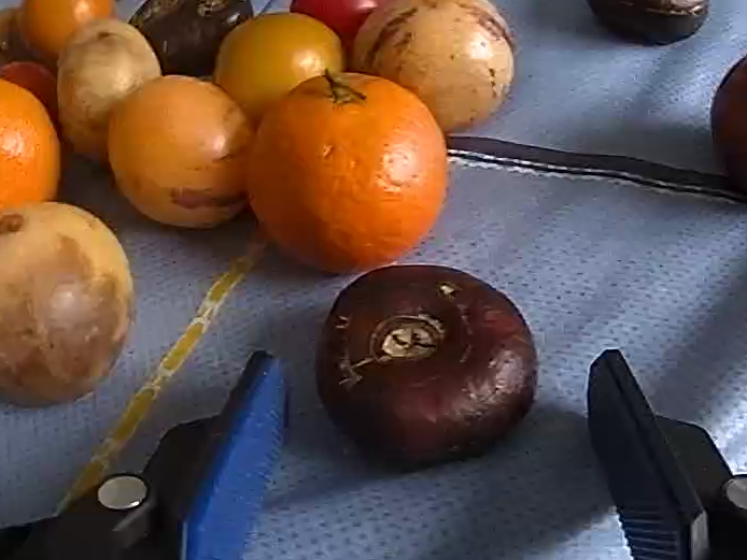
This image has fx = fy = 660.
I'm wondering whether the dark round fruit is less wide than 3 inches. True or false? True.
Depth to the tablecloth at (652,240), please. Round it. Don't use digits. Six inches.
Give the depth of the dark round fruit relative to the camera. Round it. Don't use digits. Five inches.
